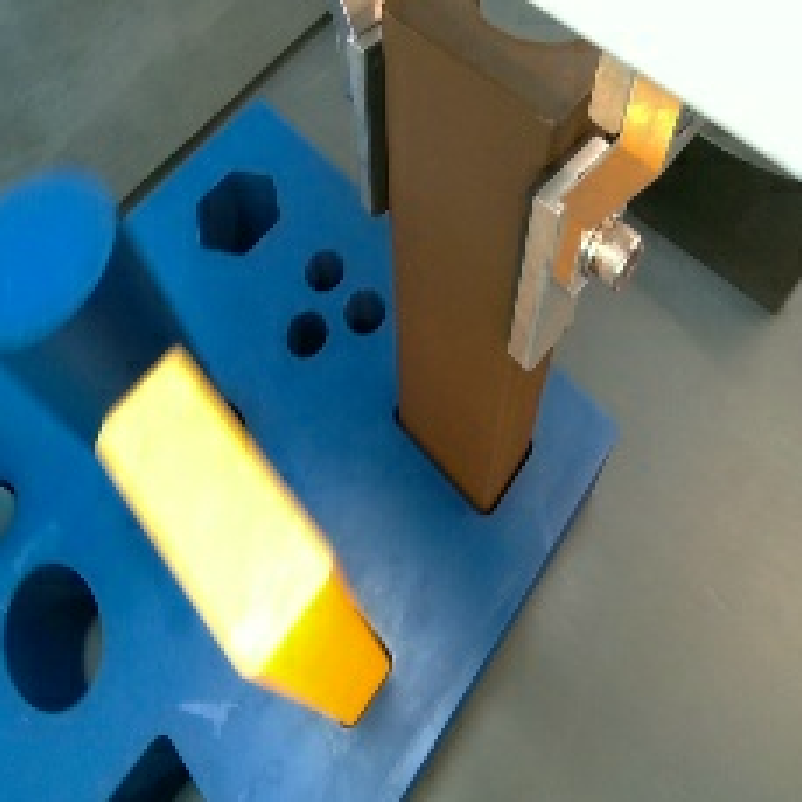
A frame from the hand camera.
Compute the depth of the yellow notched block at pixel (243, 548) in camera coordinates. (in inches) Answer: About 4.0 in.
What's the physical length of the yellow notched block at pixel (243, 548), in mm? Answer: close to 104 mm
